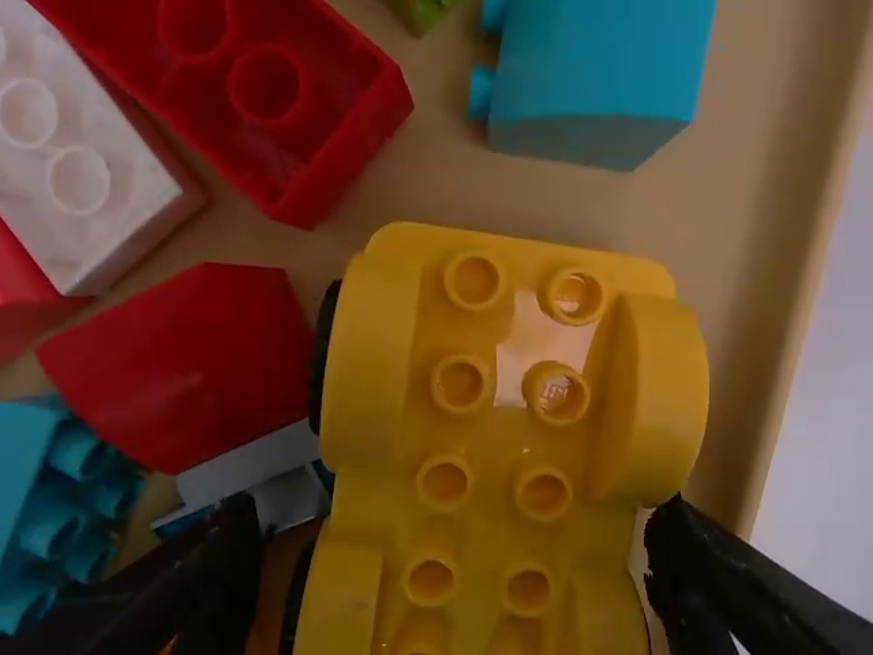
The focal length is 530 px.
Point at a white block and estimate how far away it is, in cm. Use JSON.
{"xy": [101, 176], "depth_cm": 9.6}
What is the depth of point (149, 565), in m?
0.067
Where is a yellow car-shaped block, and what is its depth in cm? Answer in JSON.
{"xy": [504, 423], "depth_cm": 7.5}
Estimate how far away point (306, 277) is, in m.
0.110
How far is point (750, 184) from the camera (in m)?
0.101
